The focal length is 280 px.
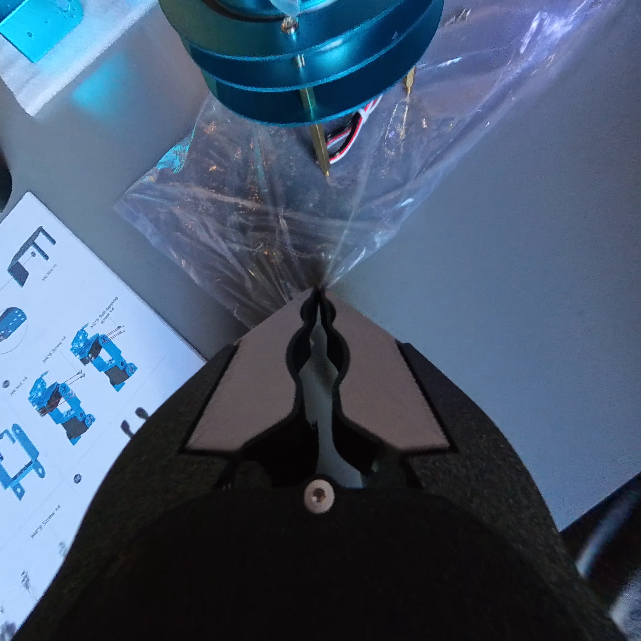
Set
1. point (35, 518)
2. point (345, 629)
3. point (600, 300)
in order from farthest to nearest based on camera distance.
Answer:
point (35, 518), point (600, 300), point (345, 629)

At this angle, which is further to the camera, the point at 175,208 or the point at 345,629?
the point at 175,208

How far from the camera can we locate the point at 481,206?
14.7cm

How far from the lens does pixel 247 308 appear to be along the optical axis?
0.163m

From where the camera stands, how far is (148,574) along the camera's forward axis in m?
0.043

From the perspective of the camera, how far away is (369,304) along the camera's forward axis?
0.150 metres

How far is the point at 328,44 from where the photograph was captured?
3.59 inches

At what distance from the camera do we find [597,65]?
0.482 feet

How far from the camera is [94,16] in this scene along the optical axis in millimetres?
230

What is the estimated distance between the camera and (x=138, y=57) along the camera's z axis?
0.217 meters

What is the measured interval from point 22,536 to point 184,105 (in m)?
0.291

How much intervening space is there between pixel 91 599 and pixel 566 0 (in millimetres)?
308

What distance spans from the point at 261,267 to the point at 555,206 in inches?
6.28

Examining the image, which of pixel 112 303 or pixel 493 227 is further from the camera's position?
pixel 112 303

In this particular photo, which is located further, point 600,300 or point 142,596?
point 600,300

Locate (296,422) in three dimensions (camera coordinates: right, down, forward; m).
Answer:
(-0.006, 0.026, 0.070)

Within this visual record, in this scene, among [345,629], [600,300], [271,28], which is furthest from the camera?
[600,300]

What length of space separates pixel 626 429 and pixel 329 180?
7.41 inches

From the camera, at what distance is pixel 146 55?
216 mm

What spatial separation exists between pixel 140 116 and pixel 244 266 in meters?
0.153

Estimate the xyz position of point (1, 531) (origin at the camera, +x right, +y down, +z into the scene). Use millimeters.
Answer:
(-185, 122, 164)

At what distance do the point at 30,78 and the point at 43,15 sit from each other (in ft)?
0.154

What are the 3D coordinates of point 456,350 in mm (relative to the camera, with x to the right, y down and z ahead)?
(68, 15, 138)
